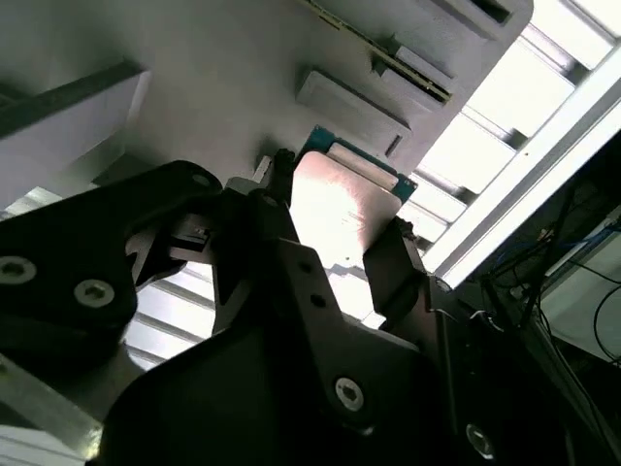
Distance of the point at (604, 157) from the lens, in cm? 99.9 centimetres.
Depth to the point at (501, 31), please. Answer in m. 0.153 metres.
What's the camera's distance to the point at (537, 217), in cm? 117.3 centimetres.
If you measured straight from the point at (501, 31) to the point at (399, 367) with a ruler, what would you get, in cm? 14.3 centimetres.
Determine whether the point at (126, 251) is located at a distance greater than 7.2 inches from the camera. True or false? False.
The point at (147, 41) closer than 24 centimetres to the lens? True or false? True.
